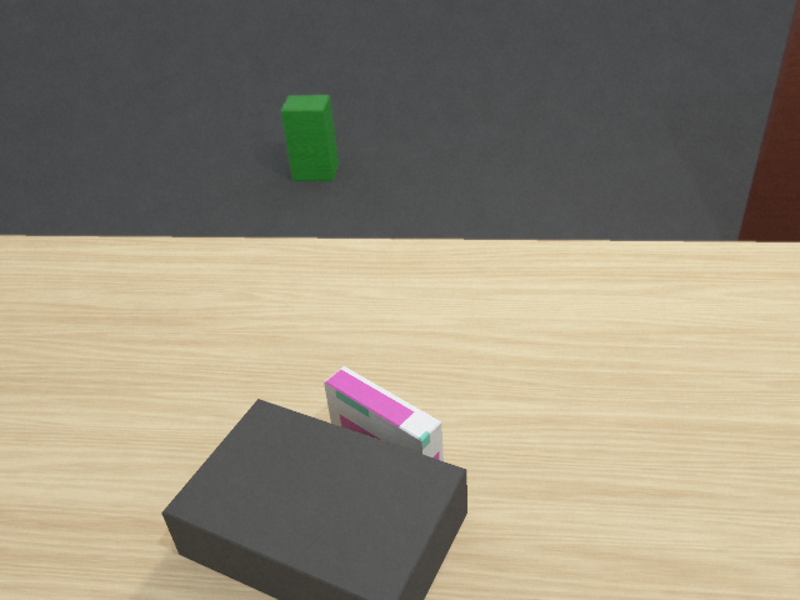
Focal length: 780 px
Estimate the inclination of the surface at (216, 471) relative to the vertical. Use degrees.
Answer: 90 deg
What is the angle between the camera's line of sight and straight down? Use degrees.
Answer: 51 deg
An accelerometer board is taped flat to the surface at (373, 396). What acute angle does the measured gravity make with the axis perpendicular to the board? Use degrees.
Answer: 0 deg
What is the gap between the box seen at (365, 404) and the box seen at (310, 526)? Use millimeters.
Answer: 5 mm
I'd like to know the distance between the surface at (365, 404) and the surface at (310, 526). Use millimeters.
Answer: 77 mm
